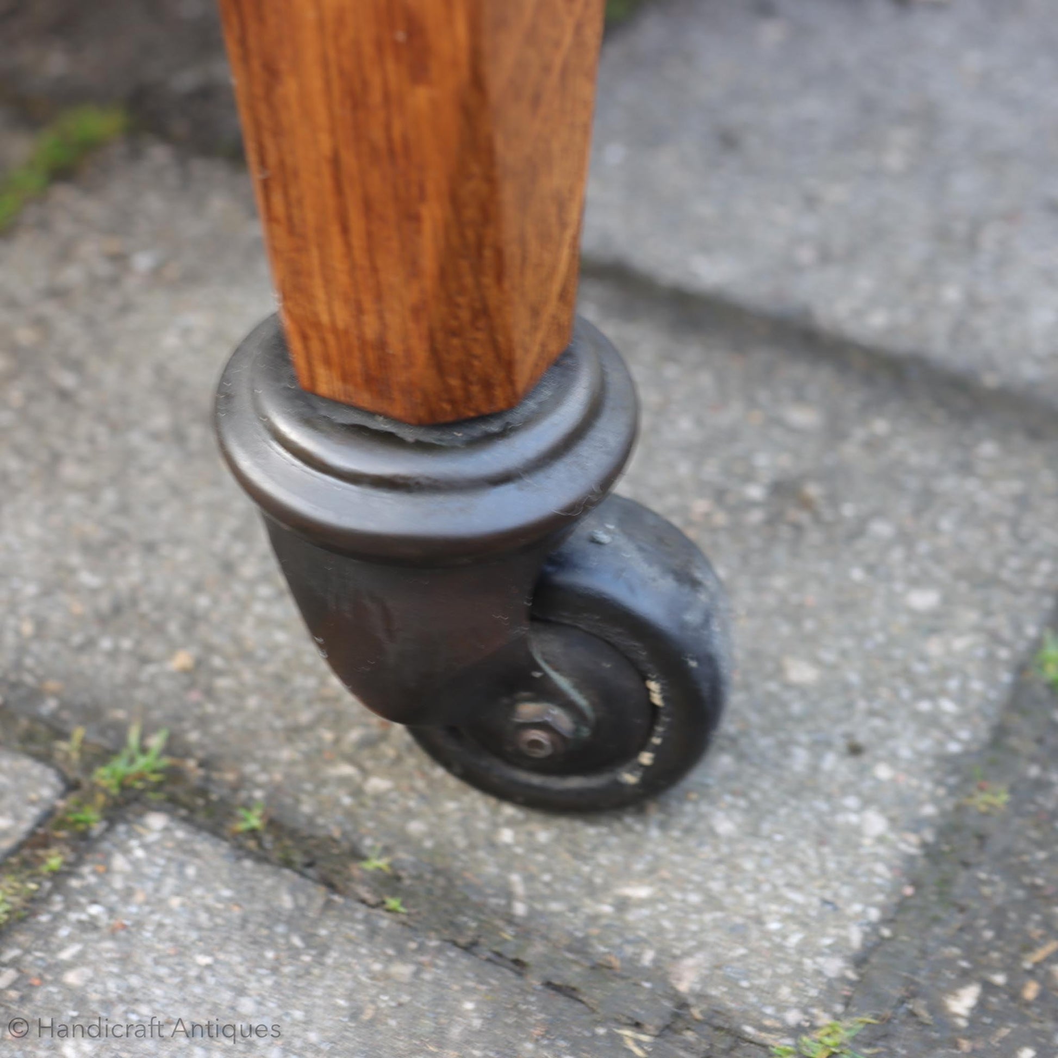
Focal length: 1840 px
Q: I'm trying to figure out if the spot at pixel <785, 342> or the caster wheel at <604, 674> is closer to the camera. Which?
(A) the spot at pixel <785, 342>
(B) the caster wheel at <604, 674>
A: B
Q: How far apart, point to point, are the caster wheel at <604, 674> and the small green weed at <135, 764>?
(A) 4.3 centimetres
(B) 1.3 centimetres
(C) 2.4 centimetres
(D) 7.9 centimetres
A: D
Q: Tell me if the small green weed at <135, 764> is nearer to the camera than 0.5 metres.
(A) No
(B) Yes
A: B
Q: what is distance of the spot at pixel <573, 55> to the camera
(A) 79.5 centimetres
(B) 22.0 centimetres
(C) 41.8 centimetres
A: B
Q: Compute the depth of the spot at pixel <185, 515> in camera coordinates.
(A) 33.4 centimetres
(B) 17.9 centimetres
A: A
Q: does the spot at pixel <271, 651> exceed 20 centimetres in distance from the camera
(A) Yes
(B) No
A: A
